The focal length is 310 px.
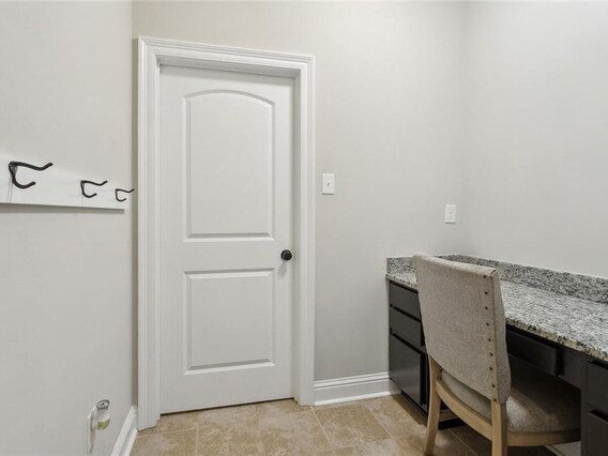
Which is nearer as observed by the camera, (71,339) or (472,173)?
(71,339)

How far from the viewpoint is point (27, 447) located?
65 centimetres

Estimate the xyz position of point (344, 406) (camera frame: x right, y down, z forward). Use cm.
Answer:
(23, 105, 187)

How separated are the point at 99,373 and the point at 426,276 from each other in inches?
50.9

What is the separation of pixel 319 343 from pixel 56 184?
157cm

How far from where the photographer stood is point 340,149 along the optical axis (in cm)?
190

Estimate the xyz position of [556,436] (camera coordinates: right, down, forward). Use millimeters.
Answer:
(821, 681, 1070)

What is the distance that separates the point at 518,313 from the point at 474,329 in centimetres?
27

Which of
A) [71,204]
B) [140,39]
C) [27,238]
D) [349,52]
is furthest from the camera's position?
[349,52]

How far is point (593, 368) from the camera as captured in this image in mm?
907

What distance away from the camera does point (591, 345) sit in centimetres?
91

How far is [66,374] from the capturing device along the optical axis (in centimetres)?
84

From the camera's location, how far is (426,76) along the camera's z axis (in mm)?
2053

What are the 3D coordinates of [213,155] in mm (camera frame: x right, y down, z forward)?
(-514, -409, 1749)

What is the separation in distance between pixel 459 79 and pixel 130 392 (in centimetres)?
270

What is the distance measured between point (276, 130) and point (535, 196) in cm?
143

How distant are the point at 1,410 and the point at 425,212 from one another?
208 cm

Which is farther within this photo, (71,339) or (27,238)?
(71,339)

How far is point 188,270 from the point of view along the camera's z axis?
174cm

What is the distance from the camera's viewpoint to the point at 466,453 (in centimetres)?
150

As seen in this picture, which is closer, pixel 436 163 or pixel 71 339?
pixel 71 339

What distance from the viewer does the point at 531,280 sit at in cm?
168

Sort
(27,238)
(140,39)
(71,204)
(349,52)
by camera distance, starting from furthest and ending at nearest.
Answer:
(349,52) → (140,39) → (71,204) → (27,238)
